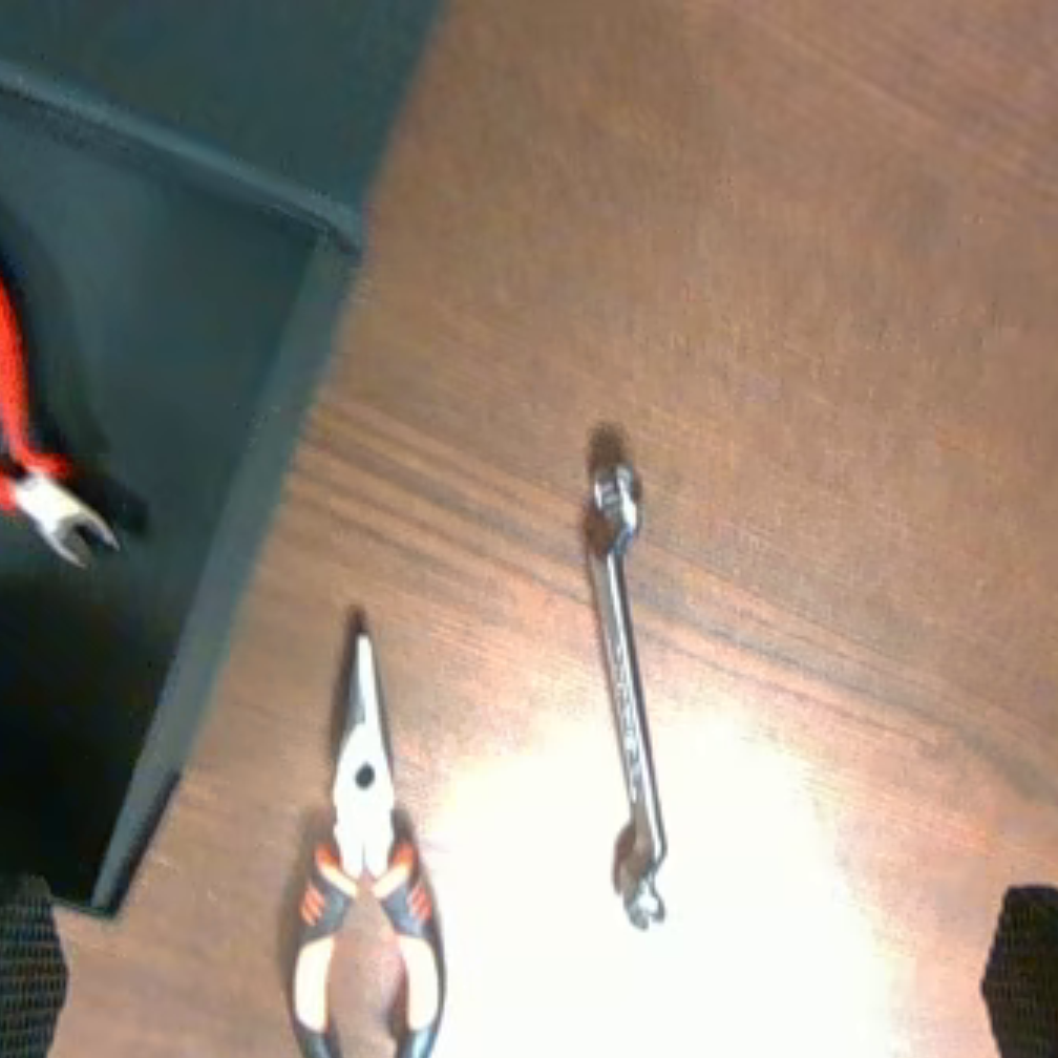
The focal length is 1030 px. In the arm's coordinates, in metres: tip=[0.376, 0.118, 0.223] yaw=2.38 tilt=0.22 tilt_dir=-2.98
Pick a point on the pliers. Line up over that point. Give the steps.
Pliers: pixel (23, 489)
Where the gripper would land: (430, 487)
Error right in the image ≈ -0.117 m
Error up in the image ≈ 0.003 m
Image right, in the arm's axes = (cos(yaw), sin(yaw)) = (cos(2.38), sin(2.38)) = (-0.724, 0.690)
Image up, in the arm's axes = (-sin(yaw), cos(yaw)) = (-0.690, -0.724)
Move = error right × image right + error up × image up = -0.117 × (-0.724, 0.690) + 0.003 × (-0.690, -0.724) = (0.083, -0.083) m
New position = tip + move = (0.376, 0.118) + (0.083, -0.083) = (0.459, 0.035) m
Length of the move = √(0.083² + (-0.083)²) = 0.117 m
Lined up already (within 0.02 m)? 0.117 ≥ 0.02, so no
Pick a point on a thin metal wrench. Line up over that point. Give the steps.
Thin metal wrench: pixel (618, 517)
Where the gripper would land: (430, 487)
Error right in the image ≈ 0.059 m
Error up in the image ≈ -0.010 m
Image right, in the arm's axes = (cos(yaw), sin(yaw)) = (cos(2.38), sin(2.38)) = (-0.724, 0.690)
Image up, in the arm's axes = (-sin(yaw), cos(yaw)) = (-0.690, -0.724)
Move = error right × image right + error up × image up = 0.059 × (-0.724, 0.690) + (-0.010) × (-0.690, -0.724) = (-0.036, 0.048) m
New position = tip + move = (0.376, 0.118) + (-0.036, 0.048) = (0.340, 0.166) m
Length of the move = √((-0.036)² + 0.048²) = 0.060 m
Lined up already (within 0.02 m)? 0.060 ≥ 0.02, so no
